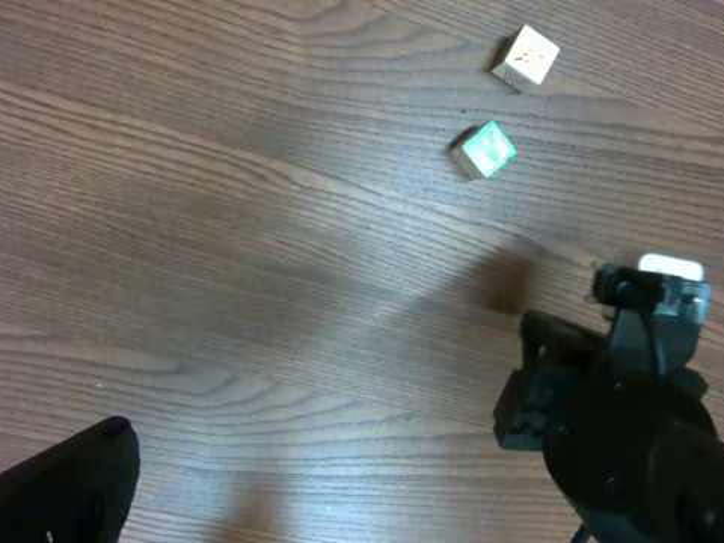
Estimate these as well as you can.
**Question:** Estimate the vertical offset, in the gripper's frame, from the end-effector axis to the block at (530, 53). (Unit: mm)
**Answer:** 59 up

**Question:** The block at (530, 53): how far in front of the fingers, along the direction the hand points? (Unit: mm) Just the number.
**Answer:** 298

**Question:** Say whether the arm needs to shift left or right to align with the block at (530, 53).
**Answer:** right

